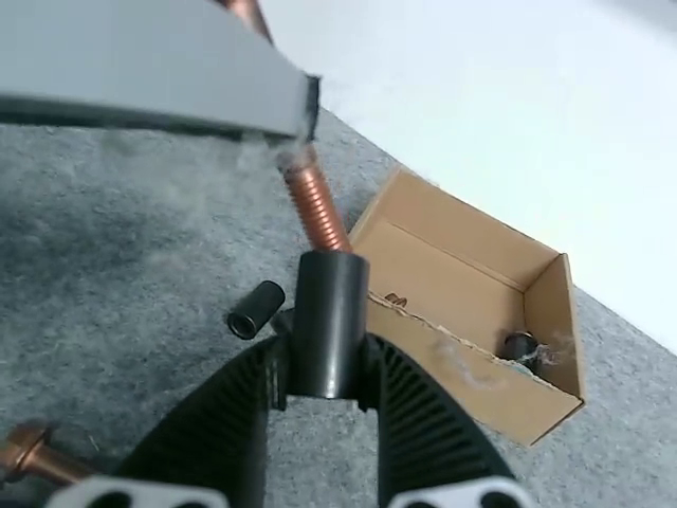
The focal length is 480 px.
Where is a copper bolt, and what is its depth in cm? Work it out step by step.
Location: (26, 454)
Edge pixels: (46, 479), (48, 427)
Size in the image = √((48 - 46)² + (479 - 427)²) = 52 px
True size ≈ 1.9 cm
Distance = focal length × true size / size in the image = 480 × 1.9 / 52 = 17.5 cm
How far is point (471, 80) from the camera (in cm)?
44.4
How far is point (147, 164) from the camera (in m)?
0.338
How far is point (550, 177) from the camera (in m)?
0.435
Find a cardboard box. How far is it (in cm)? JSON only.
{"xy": [476, 280], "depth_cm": 38.4}
